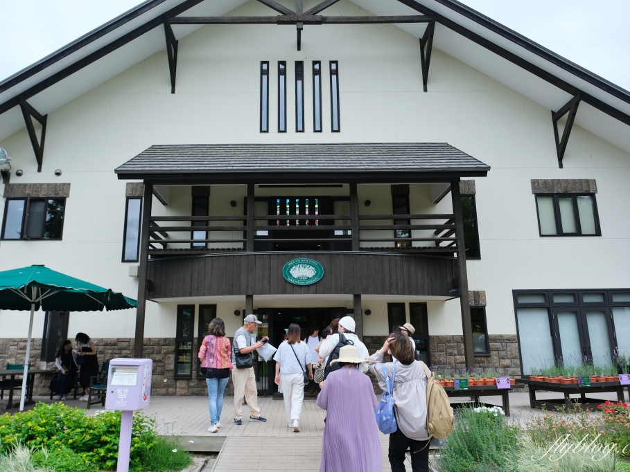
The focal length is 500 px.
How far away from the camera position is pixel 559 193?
599 inches

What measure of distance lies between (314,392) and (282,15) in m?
11.0

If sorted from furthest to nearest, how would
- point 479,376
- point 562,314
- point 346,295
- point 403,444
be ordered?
1. point 562,314
2. point 346,295
3. point 479,376
4. point 403,444

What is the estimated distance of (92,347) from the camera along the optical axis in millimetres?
11746

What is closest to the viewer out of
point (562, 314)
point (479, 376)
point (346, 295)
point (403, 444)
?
point (403, 444)

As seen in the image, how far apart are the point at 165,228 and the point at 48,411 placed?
6.59 meters

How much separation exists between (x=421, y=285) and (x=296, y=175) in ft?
13.5

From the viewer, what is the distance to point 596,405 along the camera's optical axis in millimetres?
10810

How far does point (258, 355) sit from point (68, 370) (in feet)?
15.1

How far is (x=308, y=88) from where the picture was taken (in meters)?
15.7

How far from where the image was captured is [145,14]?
13727 millimetres

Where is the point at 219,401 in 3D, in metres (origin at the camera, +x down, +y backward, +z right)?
(2.71, -8.13, -1.56)

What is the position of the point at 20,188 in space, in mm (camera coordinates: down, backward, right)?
(-1414, -14638, -8774)

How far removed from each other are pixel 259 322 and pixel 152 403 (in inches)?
182

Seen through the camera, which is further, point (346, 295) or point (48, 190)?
point (48, 190)

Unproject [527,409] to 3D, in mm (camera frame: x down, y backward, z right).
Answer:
(3716, -10859, 4550)

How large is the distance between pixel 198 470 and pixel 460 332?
980 cm

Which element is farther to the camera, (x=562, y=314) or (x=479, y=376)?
(x=562, y=314)

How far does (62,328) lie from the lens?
542 inches

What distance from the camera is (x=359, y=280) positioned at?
1202 centimetres

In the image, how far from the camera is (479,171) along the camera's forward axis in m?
12.3

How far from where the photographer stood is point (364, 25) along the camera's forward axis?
1623cm

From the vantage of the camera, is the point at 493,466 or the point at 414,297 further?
the point at 414,297
